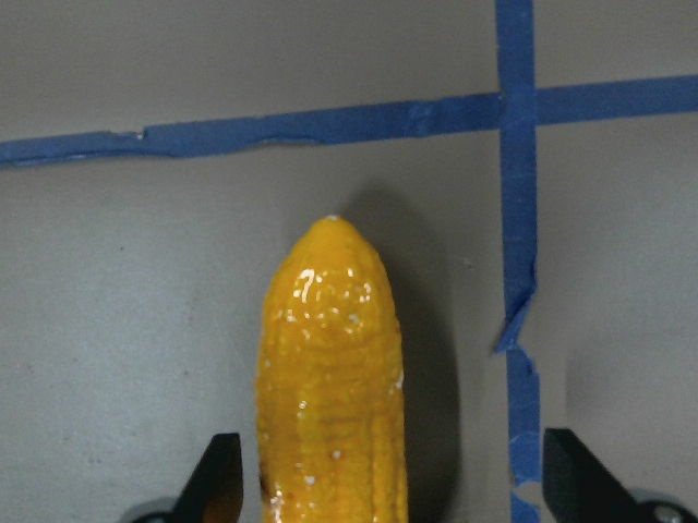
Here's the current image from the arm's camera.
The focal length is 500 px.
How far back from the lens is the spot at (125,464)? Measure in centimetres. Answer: Approximately 17.0 centimetres
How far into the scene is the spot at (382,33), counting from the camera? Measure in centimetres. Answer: Approximately 13.6 centimetres
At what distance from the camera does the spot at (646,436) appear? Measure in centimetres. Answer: Approximately 16.0 centimetres
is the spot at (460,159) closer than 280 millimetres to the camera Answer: Yes
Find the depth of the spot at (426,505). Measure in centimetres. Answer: Approximately 16.9 centimetres
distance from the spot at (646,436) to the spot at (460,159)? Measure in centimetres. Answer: Approximately 10.7 centimetres
